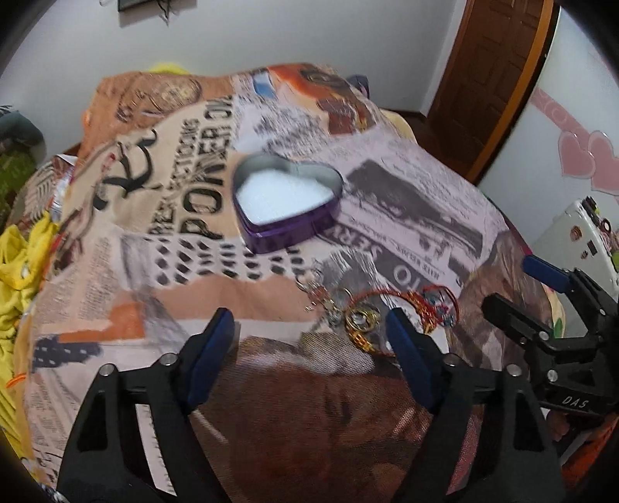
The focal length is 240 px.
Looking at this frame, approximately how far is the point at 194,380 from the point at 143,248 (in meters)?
0.121

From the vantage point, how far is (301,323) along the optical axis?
6.03 inches

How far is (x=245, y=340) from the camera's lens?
123 mm

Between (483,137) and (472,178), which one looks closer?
(472,178)

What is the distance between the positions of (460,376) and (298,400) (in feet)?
0.277

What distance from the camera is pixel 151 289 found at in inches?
5.10

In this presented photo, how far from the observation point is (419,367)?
73 millimetres

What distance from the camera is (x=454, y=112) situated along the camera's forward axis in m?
1.448

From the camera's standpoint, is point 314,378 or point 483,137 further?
point 483,137

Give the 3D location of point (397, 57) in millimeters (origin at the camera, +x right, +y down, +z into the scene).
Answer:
(643, -1417, 1246)

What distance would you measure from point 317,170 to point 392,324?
0.526ft

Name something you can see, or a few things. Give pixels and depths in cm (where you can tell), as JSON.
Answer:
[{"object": "printed bedspread", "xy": [116, 271], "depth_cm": 12.2}, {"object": "brown door", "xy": [488, 77]}, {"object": "purple heart-shaped tin", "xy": [286, 205], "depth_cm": 19.4}]

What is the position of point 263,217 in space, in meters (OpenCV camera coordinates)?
(-0.037, -0.025, 0.181)

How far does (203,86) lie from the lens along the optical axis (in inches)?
17.15

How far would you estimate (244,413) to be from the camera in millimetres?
97

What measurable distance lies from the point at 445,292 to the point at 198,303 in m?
0.184

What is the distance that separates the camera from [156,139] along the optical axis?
23.5cm
